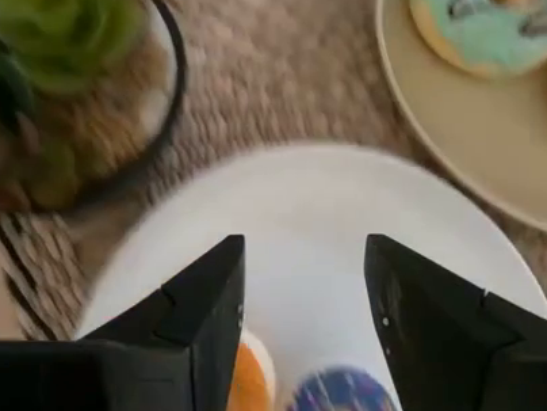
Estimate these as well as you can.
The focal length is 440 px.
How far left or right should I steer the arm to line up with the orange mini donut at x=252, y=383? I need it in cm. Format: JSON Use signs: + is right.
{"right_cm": -1.0}
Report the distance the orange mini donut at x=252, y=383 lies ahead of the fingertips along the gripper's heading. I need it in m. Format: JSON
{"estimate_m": 0.029}
